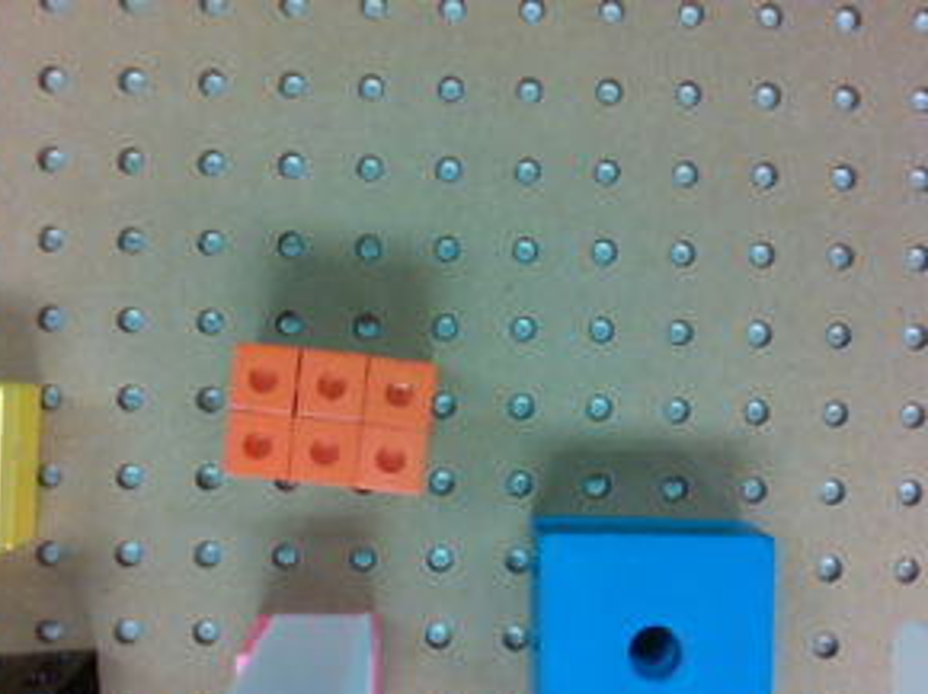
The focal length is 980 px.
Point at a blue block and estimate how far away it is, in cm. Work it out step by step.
Location: (651, 609)
Edge pixels: (536, 641), (772, 641)
Apparent size = 772 - 536 = 236 px
Actual size: about 7.0 cm
Depth = focal length * actual size / apparent size = 980 * 7.0 / 236 = 29.1 cm
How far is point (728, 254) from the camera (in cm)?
31.7
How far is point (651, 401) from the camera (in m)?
0.319
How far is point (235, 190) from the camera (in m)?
0.316
